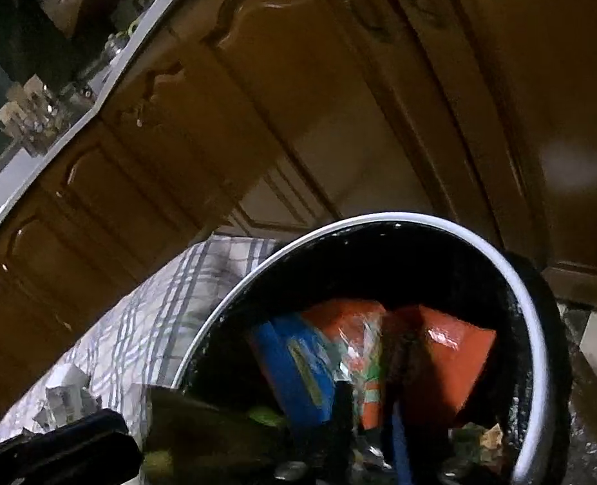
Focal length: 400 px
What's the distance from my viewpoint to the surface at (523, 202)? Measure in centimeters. 48.8 cm
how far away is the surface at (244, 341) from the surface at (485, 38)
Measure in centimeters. 37.3 cm
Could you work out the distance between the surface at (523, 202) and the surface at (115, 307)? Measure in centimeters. 55.6 cm
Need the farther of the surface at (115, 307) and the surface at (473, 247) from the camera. The surface at (115, 307)
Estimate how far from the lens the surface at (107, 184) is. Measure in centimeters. 146.6 cm
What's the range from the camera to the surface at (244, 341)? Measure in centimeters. 24.4 cm
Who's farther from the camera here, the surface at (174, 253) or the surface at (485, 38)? The surface at (174, 253)
